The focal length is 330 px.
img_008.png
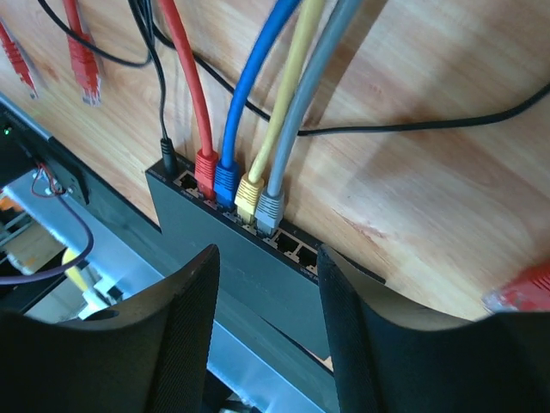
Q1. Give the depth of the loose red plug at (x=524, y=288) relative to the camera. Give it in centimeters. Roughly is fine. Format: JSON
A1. {"result_cm": 12}

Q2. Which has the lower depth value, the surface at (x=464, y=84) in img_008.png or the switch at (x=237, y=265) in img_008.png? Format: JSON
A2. {"result": "surface at (x=464, y=84) in img_008.png"}

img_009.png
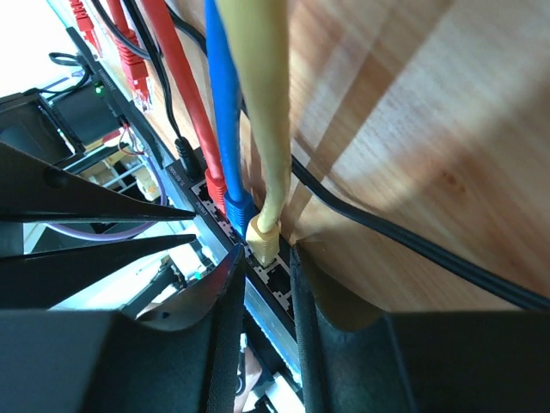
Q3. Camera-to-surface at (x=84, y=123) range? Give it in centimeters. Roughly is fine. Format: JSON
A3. {"result_cm": 38}

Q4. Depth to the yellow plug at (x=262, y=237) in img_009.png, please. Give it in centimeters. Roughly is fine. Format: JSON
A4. {"result_cm": 13}

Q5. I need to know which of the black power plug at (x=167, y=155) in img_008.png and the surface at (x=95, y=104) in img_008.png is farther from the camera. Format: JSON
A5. {"result": "surface at (x=95, y=104) in img_008.png"}

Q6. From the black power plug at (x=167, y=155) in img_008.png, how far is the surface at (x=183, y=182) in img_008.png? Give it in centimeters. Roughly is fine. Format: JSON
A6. {"result_cm": 2}

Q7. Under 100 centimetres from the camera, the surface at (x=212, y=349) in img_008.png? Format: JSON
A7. {"result": true}

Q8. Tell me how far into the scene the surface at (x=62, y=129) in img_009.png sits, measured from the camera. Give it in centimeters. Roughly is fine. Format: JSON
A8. {"result_cm": 37}

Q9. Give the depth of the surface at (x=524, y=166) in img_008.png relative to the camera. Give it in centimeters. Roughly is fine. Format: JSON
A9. {"result_cm": 10}

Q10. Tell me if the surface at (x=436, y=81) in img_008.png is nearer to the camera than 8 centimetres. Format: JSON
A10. {"result": false}

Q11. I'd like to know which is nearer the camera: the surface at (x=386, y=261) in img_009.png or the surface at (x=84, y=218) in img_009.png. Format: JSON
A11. {"result": "surface at (x=386, y=261) in img_009.png"}

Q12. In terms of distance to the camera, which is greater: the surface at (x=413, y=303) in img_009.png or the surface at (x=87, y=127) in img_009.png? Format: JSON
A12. {"result": "surface at (x=87, y=127) in img_009.png"}

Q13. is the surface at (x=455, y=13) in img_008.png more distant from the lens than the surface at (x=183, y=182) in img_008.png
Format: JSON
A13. {"result": false}

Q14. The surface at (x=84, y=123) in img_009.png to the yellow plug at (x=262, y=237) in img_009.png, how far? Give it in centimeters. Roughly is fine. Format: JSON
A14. {"result_cm": 35}

